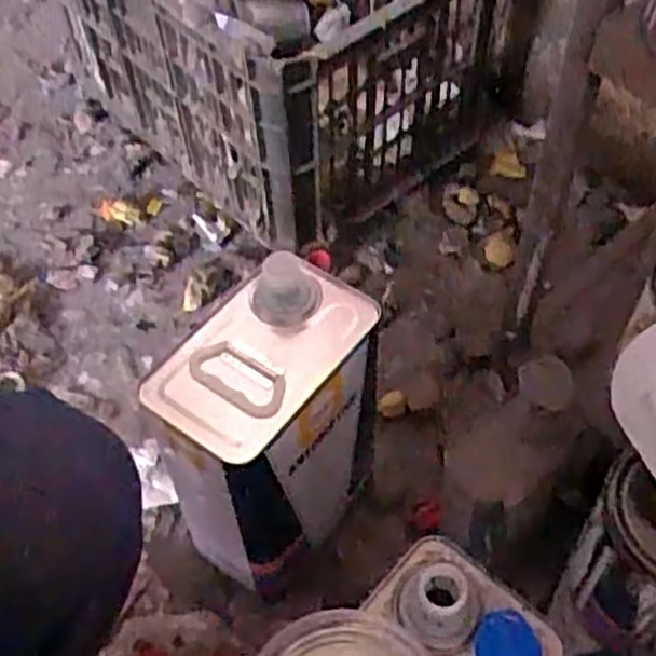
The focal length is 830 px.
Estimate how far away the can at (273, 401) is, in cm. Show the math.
Edges: (380, 314), (182, 512)
True size ≈ 22.9 cm
Apparent size = √((380 − 182)² + (512 − 314)²) = 280 px
Depth = focal length × true size / apparent size = 830 × 22.9 / 280 = 67.9 cm
